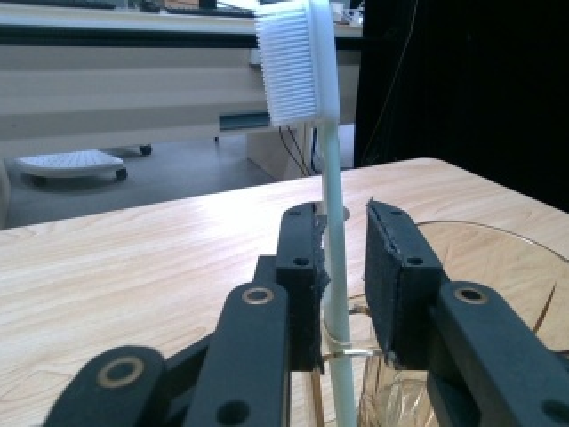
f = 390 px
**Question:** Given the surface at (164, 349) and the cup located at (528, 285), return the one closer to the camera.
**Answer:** The cup located at (528, 285).

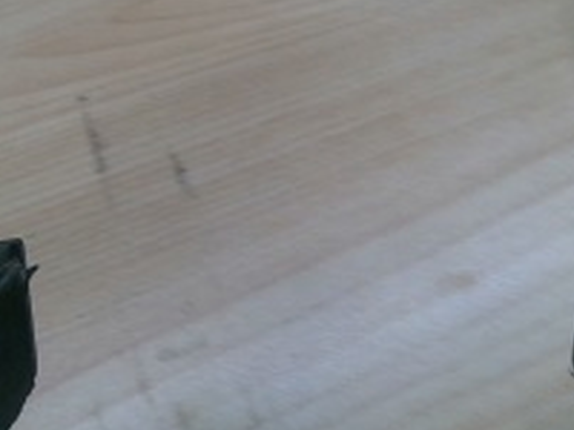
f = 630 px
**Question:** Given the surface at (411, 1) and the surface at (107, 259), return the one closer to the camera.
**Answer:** The surface at (107, 259).

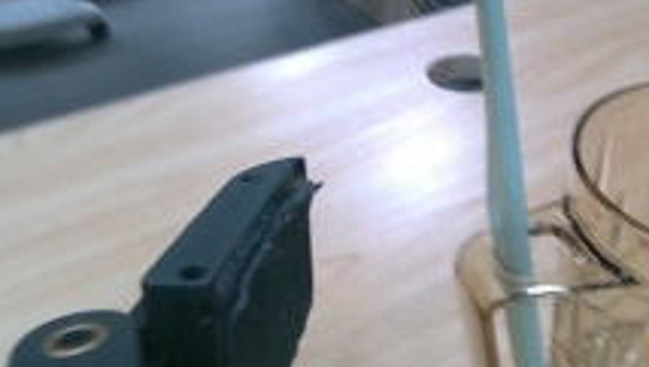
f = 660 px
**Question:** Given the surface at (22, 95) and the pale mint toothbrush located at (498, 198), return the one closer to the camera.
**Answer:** The pale mint toothbrush located at (498, 198).

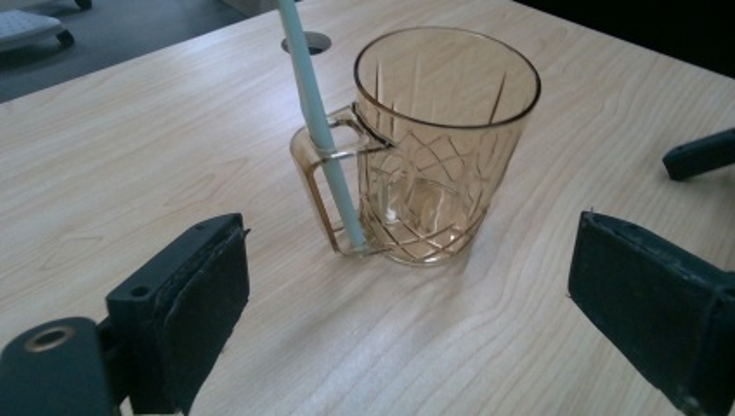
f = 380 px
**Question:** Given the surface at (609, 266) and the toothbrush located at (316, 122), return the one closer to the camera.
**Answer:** The surface at (609, 266).

